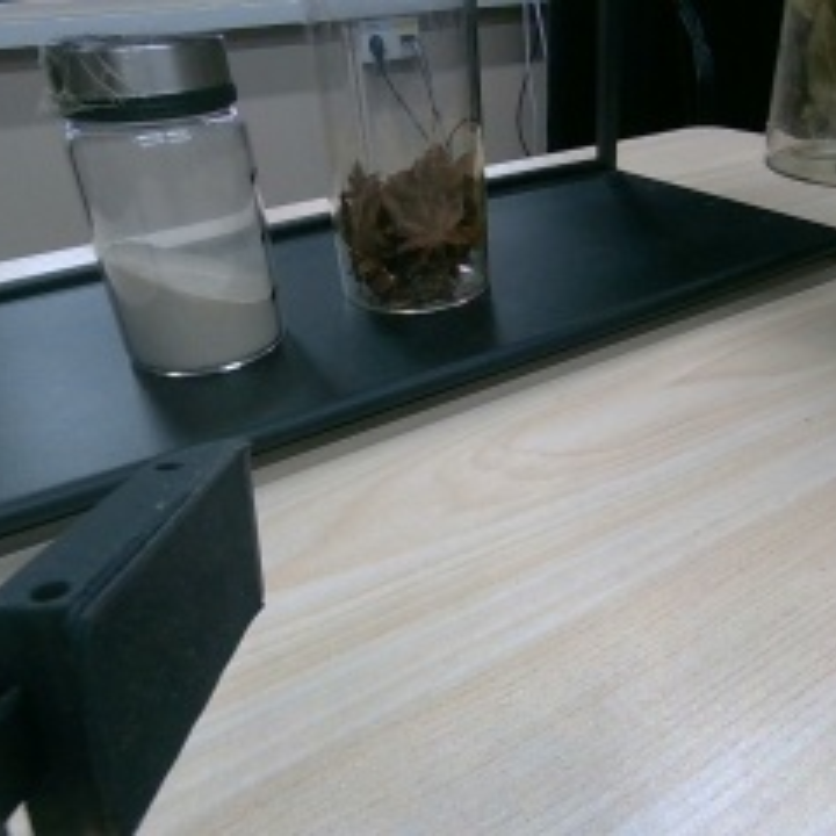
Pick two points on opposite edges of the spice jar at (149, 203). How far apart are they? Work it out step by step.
Real size ~ 5.3 cm
Opposite edges: (90, 221), (251, 175)
Size in pixels = sqrt((251 - 90)**2 + (221 - 175)**2) = 167 px
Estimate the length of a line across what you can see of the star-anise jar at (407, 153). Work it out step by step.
Real size ~ 5.8 cm
Opposite edges: (332, 158), (481, 150)
Size in pixels = sqrt((481 - 332)**2 + (158 - 150)**2) = 149 px
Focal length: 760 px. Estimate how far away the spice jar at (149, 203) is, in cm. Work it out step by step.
Distance = focal length * real size / size in pixels = 760 * 5.3 / 167 = 24.1 cm
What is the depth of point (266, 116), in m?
1.531
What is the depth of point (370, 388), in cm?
26.1
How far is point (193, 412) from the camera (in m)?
0.251
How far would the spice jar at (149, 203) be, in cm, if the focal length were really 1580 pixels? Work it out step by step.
Distance = focal length * real size / size in pixels = 1580 * 5.3 / 167 = 50.1 cm
